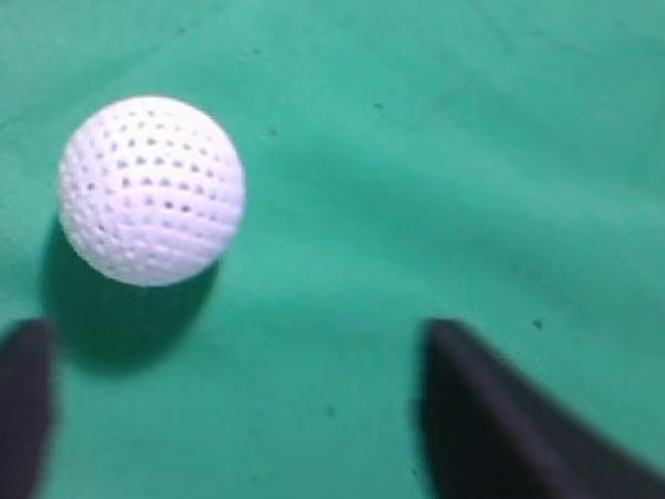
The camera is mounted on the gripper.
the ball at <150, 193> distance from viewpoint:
15.5 centimetres
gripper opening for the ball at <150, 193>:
3.8 centimetres
